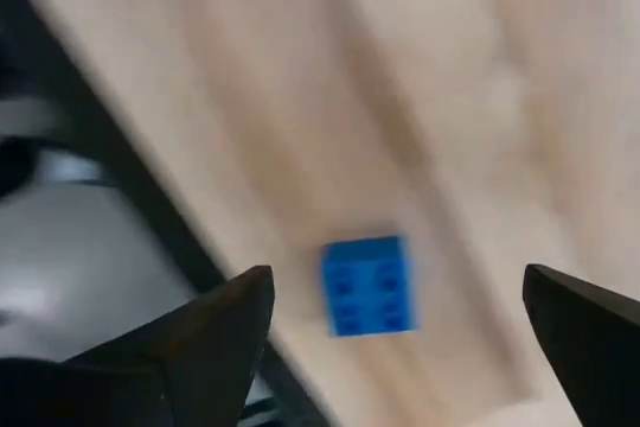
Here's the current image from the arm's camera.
[INFO] jaw tip to the lone blue block distance: 4 cm.
